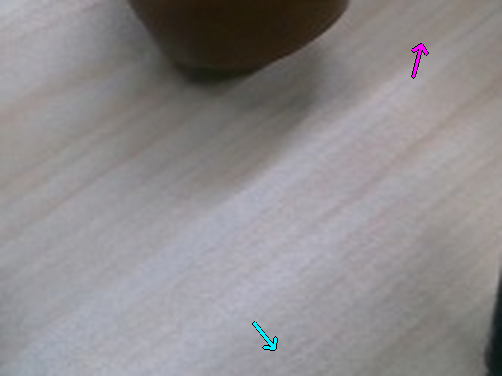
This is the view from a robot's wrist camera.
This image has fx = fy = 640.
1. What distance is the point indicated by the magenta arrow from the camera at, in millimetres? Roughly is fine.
142
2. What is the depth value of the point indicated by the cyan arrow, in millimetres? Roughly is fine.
105
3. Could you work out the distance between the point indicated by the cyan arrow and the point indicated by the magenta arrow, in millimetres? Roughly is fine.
74
